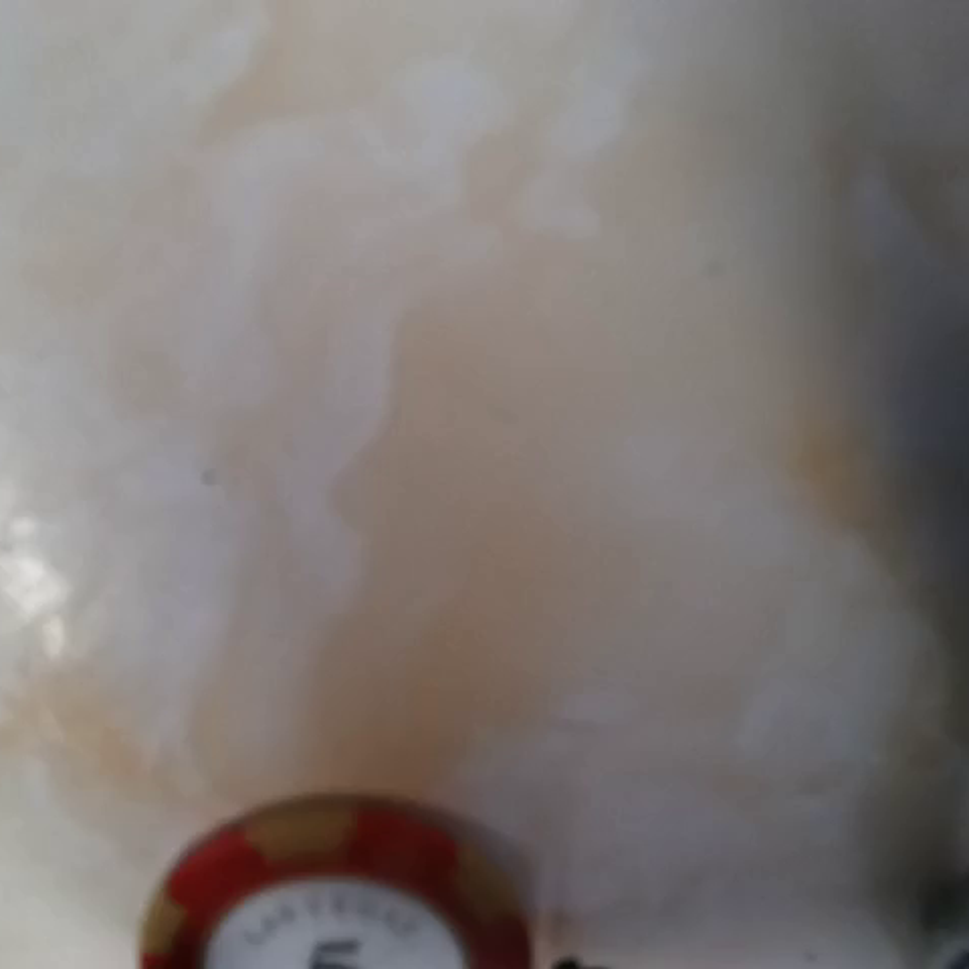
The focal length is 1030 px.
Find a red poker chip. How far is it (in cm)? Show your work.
Location: (313, 883)
Edge pixels: (164, 883), (509, 883)
Span in the image = 509 - 164 = 345 px
Physical span: about 3.4 cm
Depth = focal length * physical span / span in the image = 1030 * 3.4 / 345 = 10.2 cm
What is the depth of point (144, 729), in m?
0.092
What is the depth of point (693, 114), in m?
0.075
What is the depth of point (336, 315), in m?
0.080
